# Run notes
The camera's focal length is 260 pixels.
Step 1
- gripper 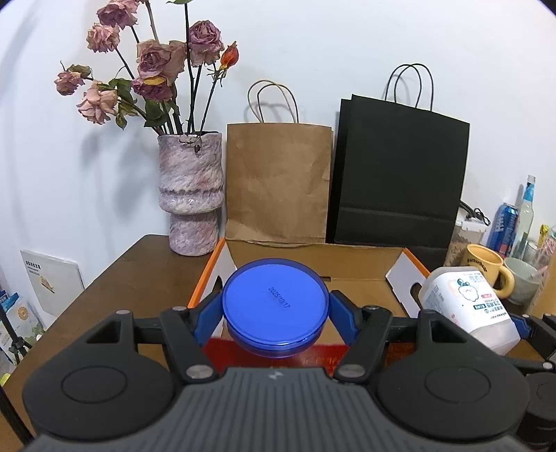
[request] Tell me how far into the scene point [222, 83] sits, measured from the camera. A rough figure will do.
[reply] Point [222, 83] appears at a camera distance of 480 mm.
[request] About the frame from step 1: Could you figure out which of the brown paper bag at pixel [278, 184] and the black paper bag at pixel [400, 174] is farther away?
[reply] Of the pair the brown paper bag at pixel [278, 184] and the black paper bag at pixel [400, 174], the one farther out is the brown paper bag.
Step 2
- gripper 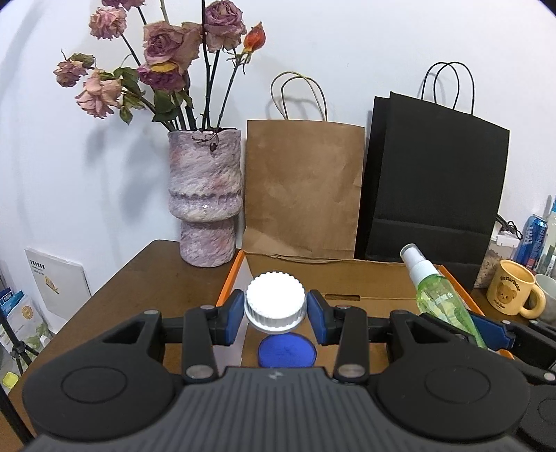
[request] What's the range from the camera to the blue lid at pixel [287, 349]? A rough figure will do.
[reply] In this image, the depth of the blue lid at pixel [287, 349] is roughly 275 mm.
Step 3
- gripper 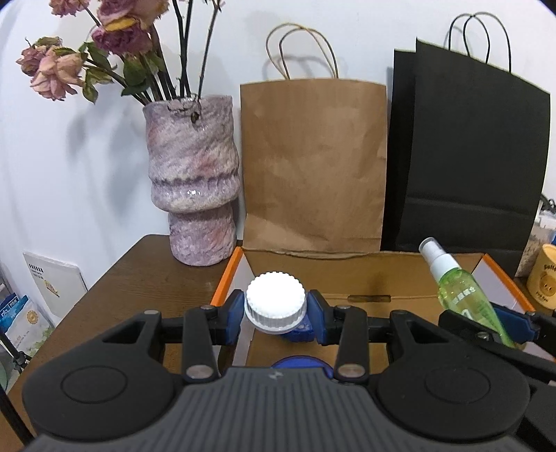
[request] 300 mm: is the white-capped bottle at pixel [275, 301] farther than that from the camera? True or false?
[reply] False.
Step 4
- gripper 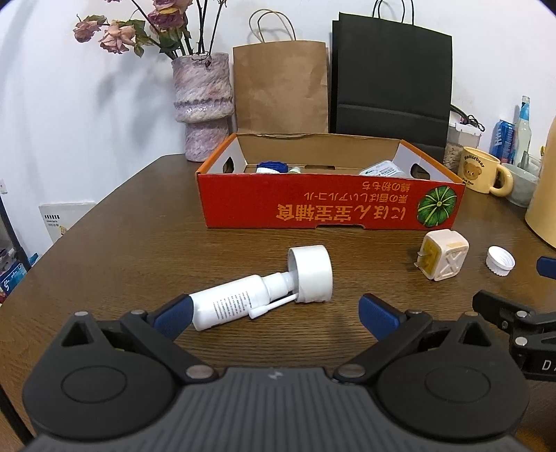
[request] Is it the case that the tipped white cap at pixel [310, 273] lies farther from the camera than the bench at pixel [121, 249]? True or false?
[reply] False.
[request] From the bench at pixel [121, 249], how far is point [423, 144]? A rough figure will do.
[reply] Going straight from the bench at pixel [121, 249] to point [423, 144] covers 582 mm.
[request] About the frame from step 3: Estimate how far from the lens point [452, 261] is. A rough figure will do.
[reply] Point [452, 261] has a depth from the camera of 164 mm.
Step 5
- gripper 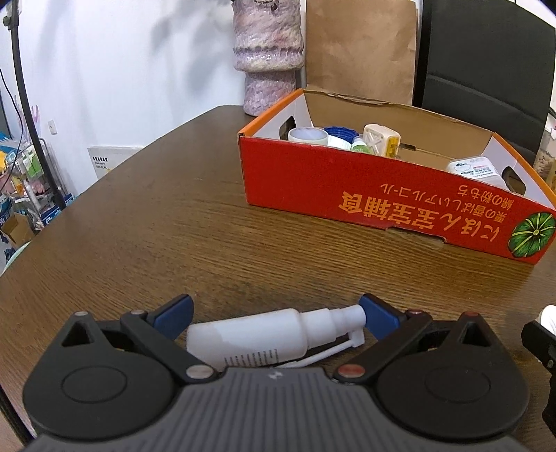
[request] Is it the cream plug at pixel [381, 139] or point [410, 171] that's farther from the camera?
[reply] Depth comparison of the cream plug at pixel [381, 139] and point [410, 171]: the farther is the cream plug at pixel [381, 139].
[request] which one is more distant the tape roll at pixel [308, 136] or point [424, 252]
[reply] Of the tape roll at pixel [308, 136] and point [424, 252], the one farther from the camera is the tape roll at pixel [308, 136].
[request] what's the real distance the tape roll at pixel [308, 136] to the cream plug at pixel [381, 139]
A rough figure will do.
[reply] Measured in 3D, the distance from the tape roll at pixel [308, 136] to the cream plug at pixel [381, 139] is 102 mm.
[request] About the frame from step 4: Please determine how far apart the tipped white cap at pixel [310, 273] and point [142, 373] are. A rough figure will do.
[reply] Point [142, 373] lies at a distance from the tipped white cap at pixel [310, 273] of about 147 mm.
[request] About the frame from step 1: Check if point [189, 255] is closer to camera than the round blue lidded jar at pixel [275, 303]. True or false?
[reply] False.
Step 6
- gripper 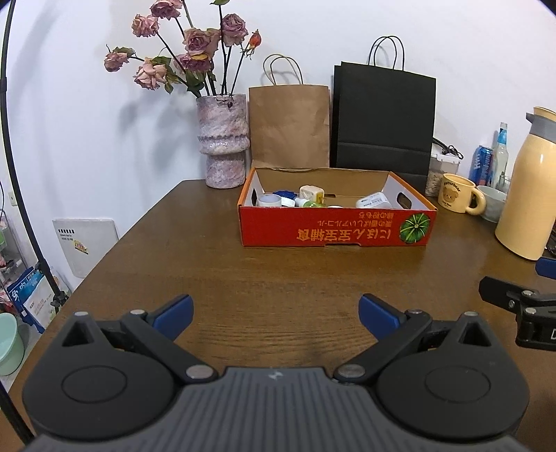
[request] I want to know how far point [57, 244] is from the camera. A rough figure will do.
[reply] In camera coordinates, point [57, 244] has a depth of 953 mm.
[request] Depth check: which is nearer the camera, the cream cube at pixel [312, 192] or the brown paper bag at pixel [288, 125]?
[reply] Of the two, the cream cube at pixel [312, 192] and the brown paper bag at pixel [288, 125], the one nearest the camera is the cream cube.
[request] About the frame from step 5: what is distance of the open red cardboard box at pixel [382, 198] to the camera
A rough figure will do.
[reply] From the lens, the open red cardboard box at pixel [382, 198] is about 195 mm away.
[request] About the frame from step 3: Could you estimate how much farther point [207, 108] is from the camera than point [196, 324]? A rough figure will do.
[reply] Point [207, 108] is farther from the camera than point [196, 324] by 195 mm.
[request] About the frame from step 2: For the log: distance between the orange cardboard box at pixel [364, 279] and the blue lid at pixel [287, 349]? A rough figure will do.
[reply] The distance from the orange cardboard box at pixel [364, 279] to the blue lid at pixel [287, 349] is 181 mm.
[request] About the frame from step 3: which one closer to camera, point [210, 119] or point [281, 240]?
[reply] Of point [210, 119] and point [281, 240], the lower depth value goes to point [210, 119].
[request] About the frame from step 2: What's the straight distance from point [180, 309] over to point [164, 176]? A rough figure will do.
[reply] The direct distance between point [180, 309] and point [164, 176] works out to 310 mm.
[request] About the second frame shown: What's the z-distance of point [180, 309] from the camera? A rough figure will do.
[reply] The distance from the camera to point [180, 309] comes out to 351 mm.
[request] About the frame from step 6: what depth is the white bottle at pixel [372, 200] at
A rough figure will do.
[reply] From the look of it, the white bottle at pixel [372, 200] is 457 mm from the camera.
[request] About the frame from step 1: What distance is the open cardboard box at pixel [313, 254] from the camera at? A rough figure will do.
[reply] The estimated depth of the open cardboard box at pixel [313, 254] from the camera is 446 mm.
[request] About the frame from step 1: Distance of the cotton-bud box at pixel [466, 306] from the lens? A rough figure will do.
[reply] Seen from the camera, the cotton-bud box at pixel [466, 306] lies at a depth of 141 mm.
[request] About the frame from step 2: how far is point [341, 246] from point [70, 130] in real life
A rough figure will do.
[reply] Straight-line distance, point [70, 130] to point [341, 246]: 743 mm.
